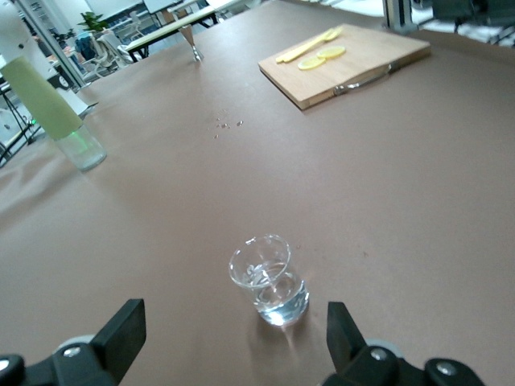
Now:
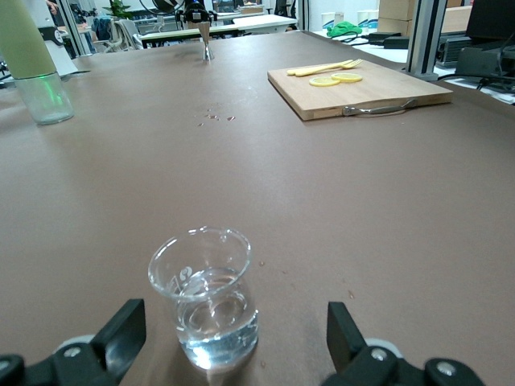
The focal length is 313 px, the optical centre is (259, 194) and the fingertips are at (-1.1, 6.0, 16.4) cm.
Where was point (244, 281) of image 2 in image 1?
[290, 265]
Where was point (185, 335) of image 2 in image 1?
[262, 307]
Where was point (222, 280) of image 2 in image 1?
[275, 266]
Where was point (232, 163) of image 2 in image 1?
[253, 168]
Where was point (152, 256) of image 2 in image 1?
[228, 265]
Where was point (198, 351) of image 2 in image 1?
[272, 315]
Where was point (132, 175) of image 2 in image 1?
[178, 199]
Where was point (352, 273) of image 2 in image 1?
[365, 239]
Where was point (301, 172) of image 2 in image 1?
[310, 163]
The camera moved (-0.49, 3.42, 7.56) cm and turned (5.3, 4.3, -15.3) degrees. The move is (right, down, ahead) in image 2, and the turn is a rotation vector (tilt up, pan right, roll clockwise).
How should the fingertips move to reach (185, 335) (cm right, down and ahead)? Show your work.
Match in image 1: (262, 307)
Lens distortion: small
Without the rotation = (262, 307) rotated by (-5.3, -4.3, 15.3) degrees = (203, 335)
Parallax in x = 203 - 185 = 18 px
Pixels from centre = 203 - 259 = -56 px
Depth = (focal length * move right - pixels from centre * move ahead) / parallax = (313 * (-0.49) - (-56) * 7.56) / 18 = (-153.37 - (-423.36)) / 18 = 269.99 / 18 = 15.0 cm
Right of the camera ~ -3.6 cm
Down from the camera ~ 6.9 cm
Offset = (right, down, depth) - fingertips = (-3.6, 6.9, 15.0) - (-1.1, 6.0, 16.4) = (-2.5, 0.9, -1.4) cm
If I closed now, would that point be between the fingertips? maybe
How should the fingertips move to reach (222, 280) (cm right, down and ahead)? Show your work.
Match in image 1: (275, 266)
Lens distortion: small, but the parallax is too slight for a reliable depth
Depth by eye ~ 18.8 cm
Right of the camera = (x - centre x) * depth / focal length = (222 - 259) * 18.8 / 313 = -2.2 cm
Down from the camera = (y - centre y) * depth / focal length = (280 - 194) * 18.8 / 313 = 5.2 cm
Offset = (right, down, depth) - fingertips = (-2.2, 5.2, 18.8) - (-1.1, 6.0, 16.4) = (-1.1, -0.8, 2.4) cm
If I closed now, would that point be between the fingertips? no
